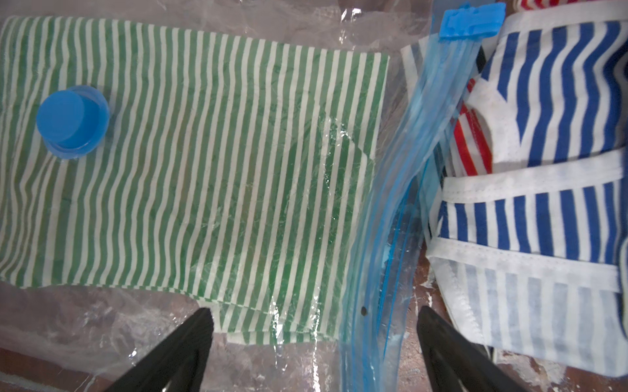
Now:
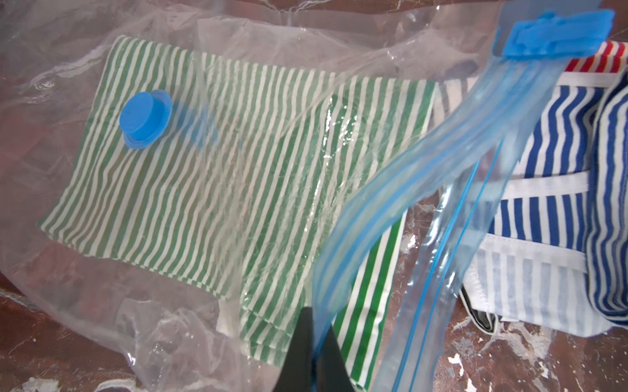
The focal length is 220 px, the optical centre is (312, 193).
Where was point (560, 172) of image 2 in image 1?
[580, 155]
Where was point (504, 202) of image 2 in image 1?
[500, 202]
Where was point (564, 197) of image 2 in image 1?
[586, 190]
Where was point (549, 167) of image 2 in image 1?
[563, 147]
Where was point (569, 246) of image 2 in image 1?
[594, 258]
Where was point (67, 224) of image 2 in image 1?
out of view
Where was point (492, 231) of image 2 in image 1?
[484, 242]
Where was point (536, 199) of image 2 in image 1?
[545, 196]
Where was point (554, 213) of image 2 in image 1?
[571, 214]
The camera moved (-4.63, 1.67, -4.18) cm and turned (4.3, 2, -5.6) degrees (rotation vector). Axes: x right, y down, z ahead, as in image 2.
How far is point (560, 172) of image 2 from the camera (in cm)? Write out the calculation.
Match in image 1: (580, 155)
Lens distortion: small
With the camera's turn undone = (580, 155) rotated by (-4.3, -2, 5.6) degrees = (562, 198)
Parallax in y = 198 - 172 = 26 px
Pixels from centre = 198 - 193 = 5 px
Depth = (focal length * move down - pixels from centre * move ahead) / parallax = (220 * 1.67 - 5 * (-4.18)) / 26 = (367.4 - (-20.9)) / 26 = 388.3 / 26 = 14.9 cm
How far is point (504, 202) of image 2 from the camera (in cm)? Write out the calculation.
Match in image 1: (500, 202)
Lens distortion: small
With the camera's turn undone = (500, 202) rotated by (-4.3, -2, 5.6) degrees = (486, 236)
Parallax in y = 236 - 202 = 34 px
Pixels from centre = 236 - 193 = 43 px
Depth = (focal length * move down - pixels from centre * move ahead) / parallax = (220 * 1.67 - 43 * (-4.18)) / 34 = (367.4 - (-179.74)) / 34 = 547.14 / 34 = 16.1 cm
